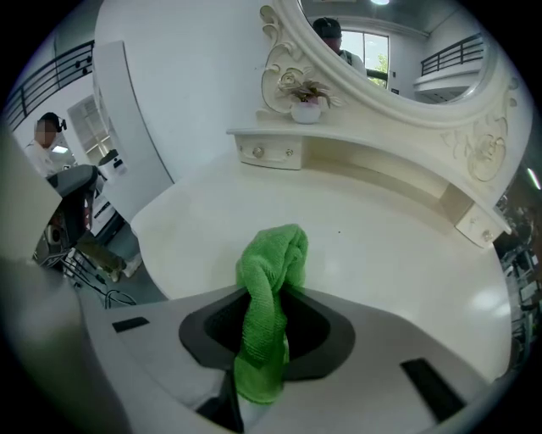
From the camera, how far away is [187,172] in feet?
2.67

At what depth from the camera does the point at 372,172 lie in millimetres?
253

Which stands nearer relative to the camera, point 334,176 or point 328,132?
point 328,132

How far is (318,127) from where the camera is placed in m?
0.21

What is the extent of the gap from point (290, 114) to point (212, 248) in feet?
1.15

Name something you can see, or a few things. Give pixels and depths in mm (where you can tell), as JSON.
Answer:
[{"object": "low shelf", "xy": [279, 141], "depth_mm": 231}, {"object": "oval mirror", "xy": [397, 52]}, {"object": "green cloth", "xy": [271, 280], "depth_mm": 89}, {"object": "little potted flower", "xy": [306, 106], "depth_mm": 193}]

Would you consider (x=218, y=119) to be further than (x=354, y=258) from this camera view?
Yes

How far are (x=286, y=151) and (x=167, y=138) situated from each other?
95.0cm

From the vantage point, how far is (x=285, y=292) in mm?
89

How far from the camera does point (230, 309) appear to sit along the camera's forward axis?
2.63 inches

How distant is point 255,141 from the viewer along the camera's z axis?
9.90 inches

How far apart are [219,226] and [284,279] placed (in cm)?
12.2

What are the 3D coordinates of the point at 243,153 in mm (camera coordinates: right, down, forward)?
(-69, -165, 295)

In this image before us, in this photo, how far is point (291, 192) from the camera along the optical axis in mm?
216

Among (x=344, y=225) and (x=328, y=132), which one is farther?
(x=328, y=132)

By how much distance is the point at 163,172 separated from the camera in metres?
0.95

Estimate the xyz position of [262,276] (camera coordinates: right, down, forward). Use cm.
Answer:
(-0.6, 4.1, 8.6)

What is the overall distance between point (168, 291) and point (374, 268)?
242 mm
